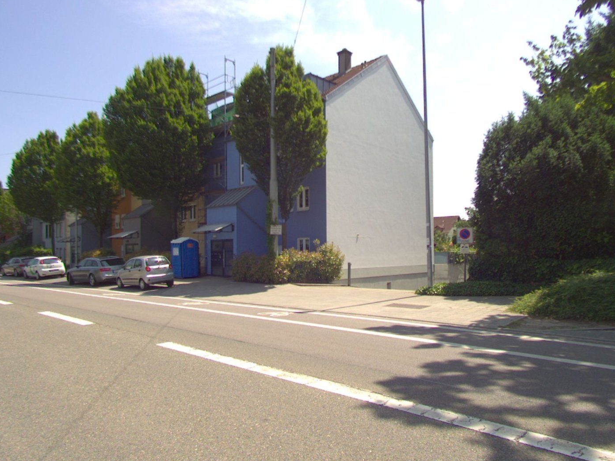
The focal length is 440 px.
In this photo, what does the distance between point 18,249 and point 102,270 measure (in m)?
30.2

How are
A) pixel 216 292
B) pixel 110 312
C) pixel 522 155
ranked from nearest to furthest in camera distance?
pixel 110 312, pixel 522 155, pixel 216 292

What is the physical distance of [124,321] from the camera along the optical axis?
9555 mm

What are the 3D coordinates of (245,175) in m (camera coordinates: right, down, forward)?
(-3.64, -3.10, 26.02)

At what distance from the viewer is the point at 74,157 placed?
112 feet

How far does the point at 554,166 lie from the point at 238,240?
15.9 m

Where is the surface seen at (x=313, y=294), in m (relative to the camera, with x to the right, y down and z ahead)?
(0.24, 2.37, 16.77)

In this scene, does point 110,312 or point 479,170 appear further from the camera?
point 479,170

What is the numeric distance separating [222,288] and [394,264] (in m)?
12.1

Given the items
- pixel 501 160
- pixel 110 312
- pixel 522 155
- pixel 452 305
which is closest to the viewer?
pixel 110 312

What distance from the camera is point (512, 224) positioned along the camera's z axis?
14479mm

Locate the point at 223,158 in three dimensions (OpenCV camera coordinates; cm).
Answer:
(-521, -433, 2785)

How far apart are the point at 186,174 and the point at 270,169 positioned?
6396mm

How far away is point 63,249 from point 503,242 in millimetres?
46236

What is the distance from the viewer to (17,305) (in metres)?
13.0

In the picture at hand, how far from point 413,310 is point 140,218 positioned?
25.3 metres

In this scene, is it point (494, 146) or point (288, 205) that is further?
point (288, 205)

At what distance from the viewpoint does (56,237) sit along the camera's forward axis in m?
49.5

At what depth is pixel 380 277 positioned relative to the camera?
26.3 meters

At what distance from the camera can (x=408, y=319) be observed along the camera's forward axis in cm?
1022

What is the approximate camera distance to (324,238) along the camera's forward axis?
23.0 metres

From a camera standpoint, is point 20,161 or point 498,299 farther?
point 20,161

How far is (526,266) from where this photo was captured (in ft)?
47.3
